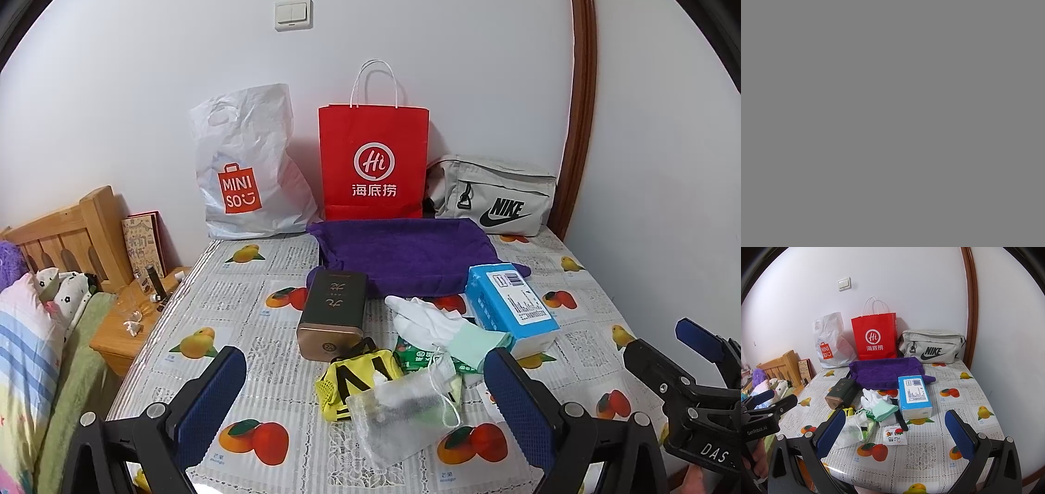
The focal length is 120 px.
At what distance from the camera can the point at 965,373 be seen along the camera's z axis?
1.729ft

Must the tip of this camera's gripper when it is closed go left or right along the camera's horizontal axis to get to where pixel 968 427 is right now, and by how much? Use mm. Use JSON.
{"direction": "right", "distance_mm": 56}

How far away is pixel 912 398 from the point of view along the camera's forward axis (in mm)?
342

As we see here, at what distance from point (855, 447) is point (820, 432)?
10.32 inches

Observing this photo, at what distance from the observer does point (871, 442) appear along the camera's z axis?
282 mm

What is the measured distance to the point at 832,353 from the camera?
1.884ft

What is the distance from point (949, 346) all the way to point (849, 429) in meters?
0.599

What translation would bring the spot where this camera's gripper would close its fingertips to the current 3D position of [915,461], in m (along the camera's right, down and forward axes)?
(0.048, 0.171, 0.097)

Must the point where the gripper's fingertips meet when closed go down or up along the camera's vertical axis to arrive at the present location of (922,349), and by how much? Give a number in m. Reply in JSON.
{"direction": "up", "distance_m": 0.178}

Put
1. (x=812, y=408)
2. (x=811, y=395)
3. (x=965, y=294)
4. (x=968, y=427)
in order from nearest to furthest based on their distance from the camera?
(x=968, y=427) < (x=812, y=408) < (x=811, y=395) < (x=965, y=294)

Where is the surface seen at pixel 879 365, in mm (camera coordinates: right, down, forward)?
(-90, -58, 626)

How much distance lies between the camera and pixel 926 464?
0.218 metres

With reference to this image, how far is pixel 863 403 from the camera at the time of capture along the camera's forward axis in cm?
37.5

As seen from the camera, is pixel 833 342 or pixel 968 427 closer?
pixel 968 427

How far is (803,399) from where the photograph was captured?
42.6 cm

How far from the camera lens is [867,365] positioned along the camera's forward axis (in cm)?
62.2

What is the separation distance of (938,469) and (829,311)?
96.8cm

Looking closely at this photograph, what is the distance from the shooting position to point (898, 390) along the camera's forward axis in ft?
1.518

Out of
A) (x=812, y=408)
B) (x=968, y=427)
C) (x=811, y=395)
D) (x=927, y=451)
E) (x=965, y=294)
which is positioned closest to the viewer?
(x=968, y=427)

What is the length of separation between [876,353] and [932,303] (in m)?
0.457

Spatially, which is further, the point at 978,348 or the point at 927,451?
the point at 978,348

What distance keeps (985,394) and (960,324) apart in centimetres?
47.4

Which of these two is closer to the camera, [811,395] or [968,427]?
[968,427]

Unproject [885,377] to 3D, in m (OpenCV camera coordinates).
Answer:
(-0.044, 0.008, 0.530)

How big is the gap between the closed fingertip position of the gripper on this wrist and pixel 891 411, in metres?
0.190

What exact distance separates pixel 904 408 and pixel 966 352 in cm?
66.9

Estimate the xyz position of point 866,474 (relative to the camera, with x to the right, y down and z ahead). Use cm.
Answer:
(-6.9, 23.6, 20.0)
